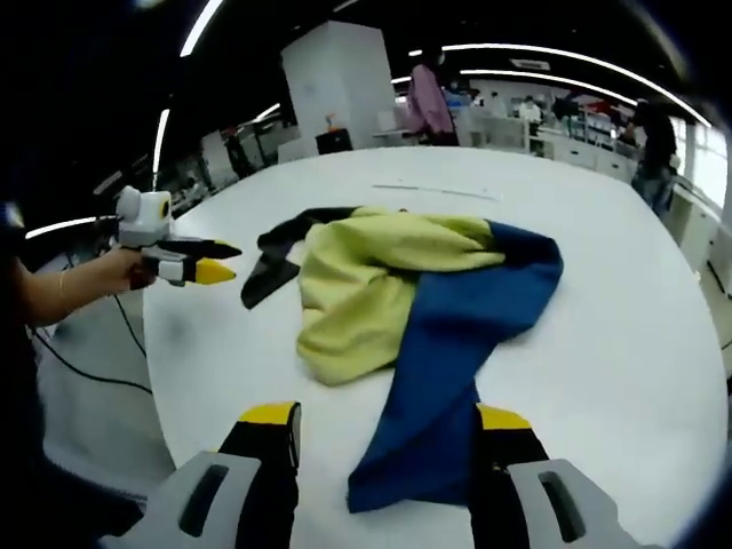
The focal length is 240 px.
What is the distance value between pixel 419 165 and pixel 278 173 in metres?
0.824

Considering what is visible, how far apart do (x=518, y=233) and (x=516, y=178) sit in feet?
1.126

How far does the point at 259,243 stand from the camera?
0.342 metres

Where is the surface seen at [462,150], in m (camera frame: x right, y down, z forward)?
(0.302, -0.516, 0.727)

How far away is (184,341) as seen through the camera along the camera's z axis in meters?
0.245

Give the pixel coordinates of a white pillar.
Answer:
(343, 80)

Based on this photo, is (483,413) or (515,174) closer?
(483,413)

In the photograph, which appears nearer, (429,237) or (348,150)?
(429,237)

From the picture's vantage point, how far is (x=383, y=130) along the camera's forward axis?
2.317m

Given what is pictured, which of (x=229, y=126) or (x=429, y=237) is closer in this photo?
(x=429, y=237)

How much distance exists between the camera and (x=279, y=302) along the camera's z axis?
0.264m

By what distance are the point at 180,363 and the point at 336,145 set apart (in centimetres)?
278.2

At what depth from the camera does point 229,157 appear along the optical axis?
11.829ft

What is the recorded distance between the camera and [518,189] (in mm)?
393

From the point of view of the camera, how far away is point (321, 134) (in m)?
2.311

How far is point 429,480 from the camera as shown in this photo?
108 mm

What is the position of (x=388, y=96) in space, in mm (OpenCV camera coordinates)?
(130, -2685, 2503)

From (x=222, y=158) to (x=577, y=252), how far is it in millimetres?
5391
